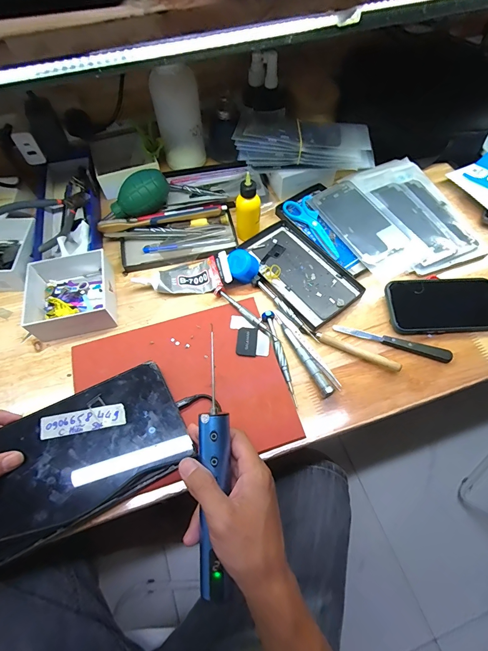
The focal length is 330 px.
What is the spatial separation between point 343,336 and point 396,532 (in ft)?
2.767

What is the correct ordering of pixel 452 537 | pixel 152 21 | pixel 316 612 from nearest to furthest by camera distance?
pixel 152 21 → pixel 316 612 → pixel 452 537

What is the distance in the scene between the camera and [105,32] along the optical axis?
0.226m

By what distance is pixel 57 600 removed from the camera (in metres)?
0.446

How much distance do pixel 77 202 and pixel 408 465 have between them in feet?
3.641

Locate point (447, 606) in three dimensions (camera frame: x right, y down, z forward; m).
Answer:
(0.531, 0.734, 0.859)

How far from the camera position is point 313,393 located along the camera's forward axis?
40.6 centimetres

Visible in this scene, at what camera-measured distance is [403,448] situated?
1.026 metres

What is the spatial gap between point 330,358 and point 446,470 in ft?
2.814

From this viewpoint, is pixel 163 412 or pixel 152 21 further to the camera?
pixel 163 412

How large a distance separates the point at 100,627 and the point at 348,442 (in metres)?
0.754

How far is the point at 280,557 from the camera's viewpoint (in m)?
0.272

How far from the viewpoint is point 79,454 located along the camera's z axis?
13.67 inches

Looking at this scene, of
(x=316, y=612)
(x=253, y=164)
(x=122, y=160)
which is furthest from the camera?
(x=122, y=160)

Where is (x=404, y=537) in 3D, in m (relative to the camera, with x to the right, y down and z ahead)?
(0.464, 0.612, 0.950)

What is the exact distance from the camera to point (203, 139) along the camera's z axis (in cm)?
56.9

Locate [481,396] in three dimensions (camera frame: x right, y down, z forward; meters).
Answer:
(0.741, 0.221, 1.028)

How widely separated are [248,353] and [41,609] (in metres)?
0.425

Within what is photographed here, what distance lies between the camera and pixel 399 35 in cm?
61.0

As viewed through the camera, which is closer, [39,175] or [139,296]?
[139,296]

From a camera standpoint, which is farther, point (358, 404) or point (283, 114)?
point (283, 114)

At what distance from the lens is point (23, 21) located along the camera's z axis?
0.687ft

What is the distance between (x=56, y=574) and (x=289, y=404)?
41.3 centimetres
